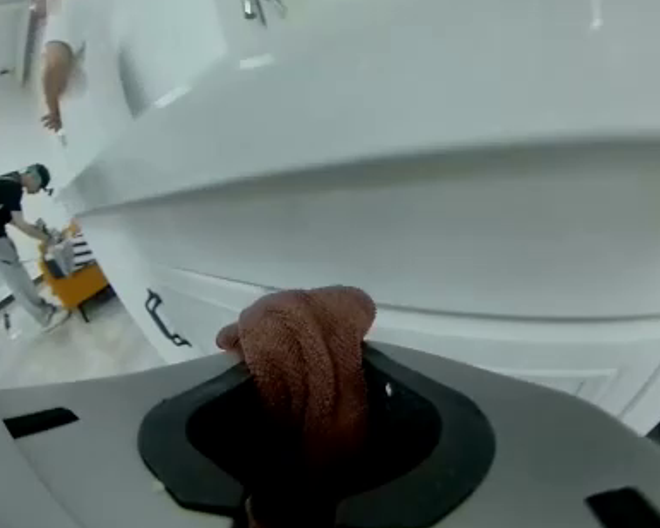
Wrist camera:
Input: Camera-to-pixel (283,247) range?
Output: ~17.5 cm
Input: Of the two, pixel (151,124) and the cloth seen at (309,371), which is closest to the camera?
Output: the cloth seen at (309,371)
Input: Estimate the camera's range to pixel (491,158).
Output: ~9.0 cm
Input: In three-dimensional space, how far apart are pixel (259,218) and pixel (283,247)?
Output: ~2.6 cm
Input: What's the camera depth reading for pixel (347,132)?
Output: ~7.7 cm
